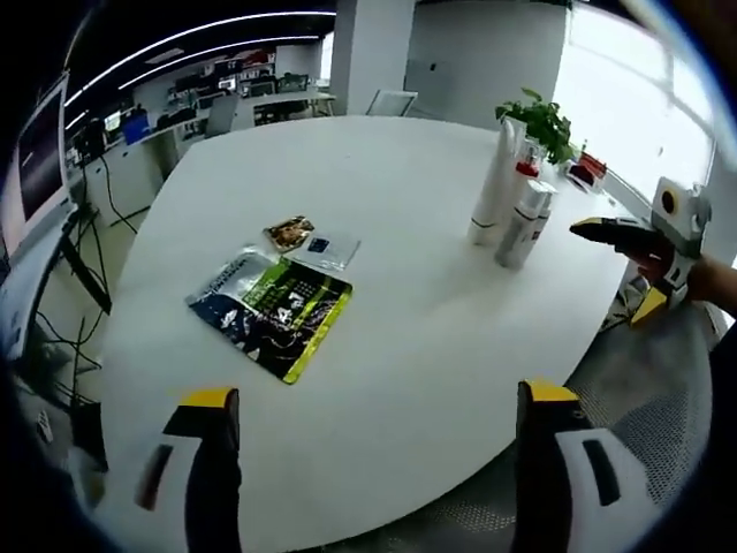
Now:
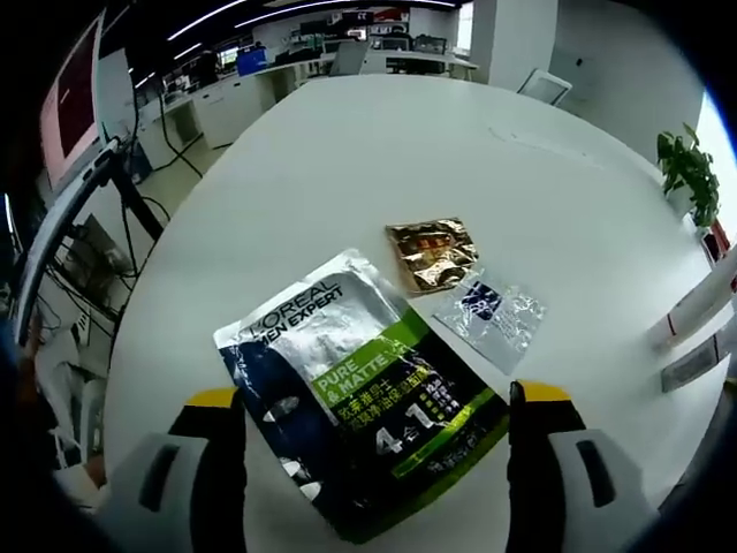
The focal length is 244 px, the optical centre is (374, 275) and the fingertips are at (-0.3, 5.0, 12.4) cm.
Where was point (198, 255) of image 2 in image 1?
[156, 272]
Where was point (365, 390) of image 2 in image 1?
[267, 294]
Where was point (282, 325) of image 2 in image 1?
[220, 282]
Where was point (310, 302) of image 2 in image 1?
[232, 269]
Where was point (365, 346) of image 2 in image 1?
[262, 278]
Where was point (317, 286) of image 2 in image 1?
[233, 262]
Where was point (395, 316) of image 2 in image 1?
[274, 263]
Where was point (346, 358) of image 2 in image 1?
[254, 285]
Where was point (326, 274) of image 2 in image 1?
[237, 257]
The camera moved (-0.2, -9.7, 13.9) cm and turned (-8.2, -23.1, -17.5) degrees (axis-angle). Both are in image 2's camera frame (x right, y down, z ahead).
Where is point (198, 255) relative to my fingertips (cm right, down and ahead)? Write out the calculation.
Same point in image 1: (156, 272)
Lens distortion: too large to triangulate
Estimated depth ≈ 18.4 cm
Right of the camera ≈ -16.4 cm
Down from the camera ≈ -1.9 cm
From the fingertips = (right, down, depth) − fingertips = (-16.4, -1.9, 18.4) − (-0.3, 5.0, 12.4) = (-16.1, -6.9, 6.0) cm
Is that point where the fingertips would close? no
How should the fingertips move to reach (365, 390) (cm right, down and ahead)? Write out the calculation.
Same point in image 1: (267, 294)
Lens distortion: too large to triangulate
Estimated depth ≈ 12.1 cm
Right of the camera ≈ -0.5 cm
Down from the camera ≈ 6.2 cm
From the fingertips = (right, down, depth) − fingertips = (-0.5, 6.2, 12.1) − (-0.3, 5.0, 12.4) = (-0.2, 1.2, -0.3) cm
Is that point where the fingertips would close? maybe
